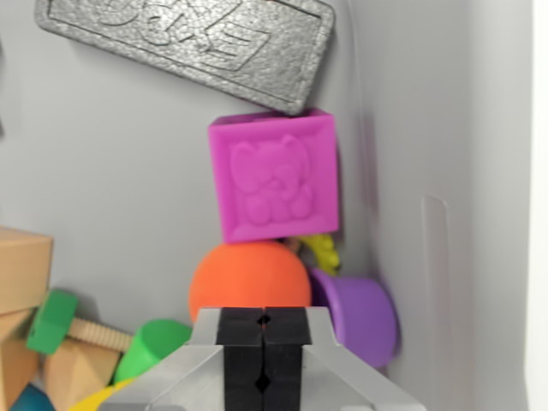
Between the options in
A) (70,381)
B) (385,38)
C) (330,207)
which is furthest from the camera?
(70,381)

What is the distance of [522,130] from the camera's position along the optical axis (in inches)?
5.11

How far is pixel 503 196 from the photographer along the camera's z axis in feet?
0.446

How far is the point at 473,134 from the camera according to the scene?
0.135 meters

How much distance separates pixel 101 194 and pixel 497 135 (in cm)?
20.1

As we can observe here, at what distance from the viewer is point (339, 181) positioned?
24.2 cm

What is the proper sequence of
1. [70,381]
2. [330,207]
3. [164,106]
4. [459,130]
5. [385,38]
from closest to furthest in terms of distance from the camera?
[459,130]
[385,38]
[330,207]
[164,106]
[70,381]

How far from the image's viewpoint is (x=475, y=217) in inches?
5.59

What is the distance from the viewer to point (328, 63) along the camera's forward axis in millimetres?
222

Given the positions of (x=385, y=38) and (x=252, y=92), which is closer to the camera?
(x=385, y=38)

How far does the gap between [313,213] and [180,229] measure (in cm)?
9.1

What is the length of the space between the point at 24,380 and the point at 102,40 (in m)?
0.198

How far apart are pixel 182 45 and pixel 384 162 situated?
4.24 inches

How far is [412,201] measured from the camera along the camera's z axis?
18.2 cm

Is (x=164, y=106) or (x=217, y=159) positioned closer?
(x=217, y=159)

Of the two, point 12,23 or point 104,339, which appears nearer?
point 12,23

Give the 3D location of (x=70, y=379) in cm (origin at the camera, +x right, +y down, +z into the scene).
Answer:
(-12.1, 10.0, 25.3)

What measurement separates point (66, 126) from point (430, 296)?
0.201 m

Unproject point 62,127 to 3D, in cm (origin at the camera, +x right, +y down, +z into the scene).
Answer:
(-11.6, -4.3, 23.3)

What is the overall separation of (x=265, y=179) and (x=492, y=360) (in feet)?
0.370

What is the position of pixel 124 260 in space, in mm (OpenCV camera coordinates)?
(-92, 32, 257)

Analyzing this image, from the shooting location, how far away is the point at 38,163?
23.8 cm

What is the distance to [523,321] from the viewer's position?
0.149m
